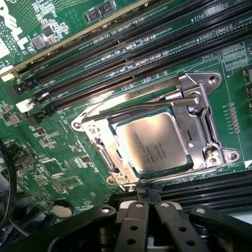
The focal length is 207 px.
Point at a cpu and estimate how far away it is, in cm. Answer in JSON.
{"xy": [154, 143], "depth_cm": 13.8}
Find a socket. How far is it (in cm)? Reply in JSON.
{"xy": [203, 118], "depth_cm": 12.6}
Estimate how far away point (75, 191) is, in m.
0.191
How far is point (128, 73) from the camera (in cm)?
12.1
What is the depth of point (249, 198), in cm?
15.3
